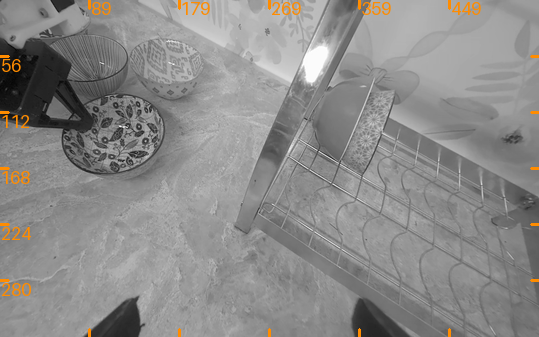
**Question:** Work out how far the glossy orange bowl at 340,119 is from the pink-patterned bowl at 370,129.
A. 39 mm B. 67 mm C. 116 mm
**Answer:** A

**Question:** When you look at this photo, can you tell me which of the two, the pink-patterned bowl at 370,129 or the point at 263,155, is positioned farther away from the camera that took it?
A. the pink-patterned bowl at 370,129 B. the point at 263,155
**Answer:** A

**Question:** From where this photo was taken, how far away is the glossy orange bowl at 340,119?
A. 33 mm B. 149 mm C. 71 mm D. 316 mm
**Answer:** D

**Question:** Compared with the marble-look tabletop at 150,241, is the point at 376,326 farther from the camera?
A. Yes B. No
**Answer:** B

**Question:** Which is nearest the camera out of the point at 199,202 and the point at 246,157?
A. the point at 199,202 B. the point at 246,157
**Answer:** A

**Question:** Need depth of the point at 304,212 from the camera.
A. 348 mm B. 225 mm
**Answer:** A

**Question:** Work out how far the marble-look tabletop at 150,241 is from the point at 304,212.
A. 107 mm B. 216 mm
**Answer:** B

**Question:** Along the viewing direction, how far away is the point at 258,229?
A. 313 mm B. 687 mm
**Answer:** A

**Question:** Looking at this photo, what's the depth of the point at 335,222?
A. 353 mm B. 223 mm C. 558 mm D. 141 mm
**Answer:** A

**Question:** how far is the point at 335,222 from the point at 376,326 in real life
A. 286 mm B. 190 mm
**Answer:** A

